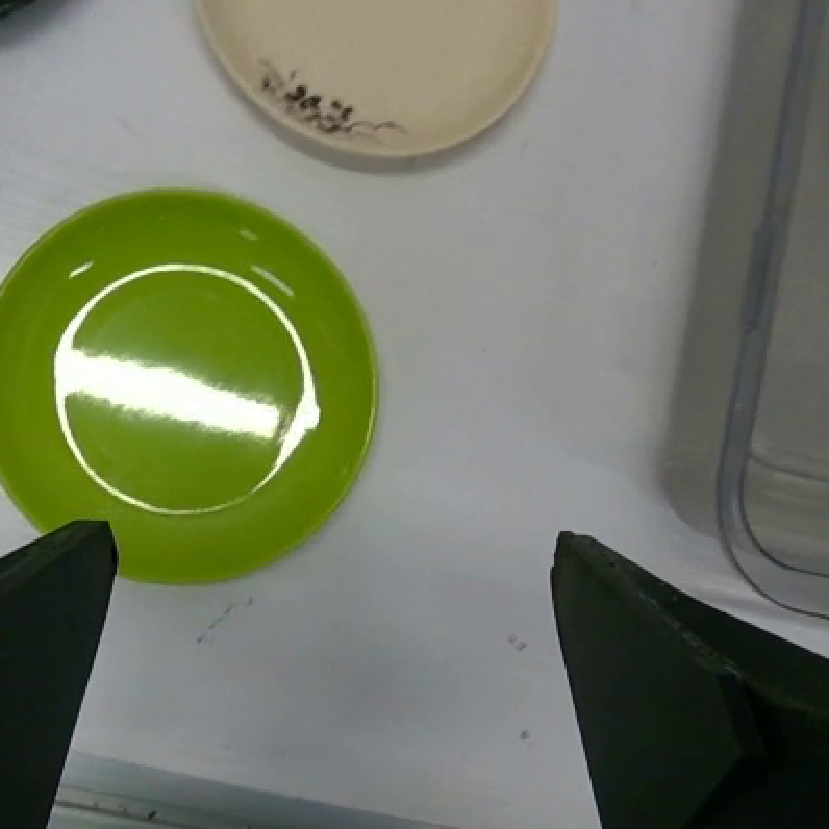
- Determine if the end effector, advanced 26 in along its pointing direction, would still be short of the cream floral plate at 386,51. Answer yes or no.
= no
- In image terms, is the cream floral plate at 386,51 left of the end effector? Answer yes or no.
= no
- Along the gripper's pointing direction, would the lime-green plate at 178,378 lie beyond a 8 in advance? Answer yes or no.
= no
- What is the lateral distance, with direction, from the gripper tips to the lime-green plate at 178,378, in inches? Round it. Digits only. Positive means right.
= -3
